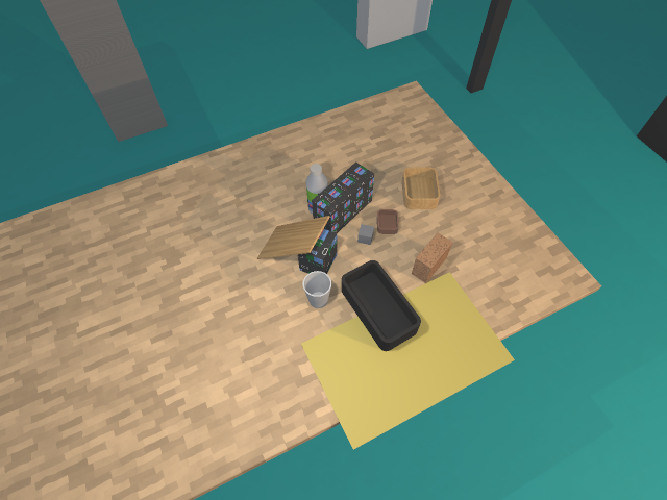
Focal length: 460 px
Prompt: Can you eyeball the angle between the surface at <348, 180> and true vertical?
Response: approx. 90 deg

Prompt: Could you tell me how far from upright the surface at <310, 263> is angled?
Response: approx. 0 deg

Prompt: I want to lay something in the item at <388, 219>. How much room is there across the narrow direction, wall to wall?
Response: approx. 5.0cm

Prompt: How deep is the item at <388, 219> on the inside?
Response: approx. 1.7cm

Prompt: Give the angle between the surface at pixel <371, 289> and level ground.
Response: approx. 0 deg

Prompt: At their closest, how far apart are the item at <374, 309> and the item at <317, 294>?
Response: approx. 3.2cm

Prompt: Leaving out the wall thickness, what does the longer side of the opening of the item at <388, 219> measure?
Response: approx. 6.1cm

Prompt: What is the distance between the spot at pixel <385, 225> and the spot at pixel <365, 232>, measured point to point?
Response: approx. 8.1cm

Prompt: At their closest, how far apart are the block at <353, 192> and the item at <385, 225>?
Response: approx. 4.5cm

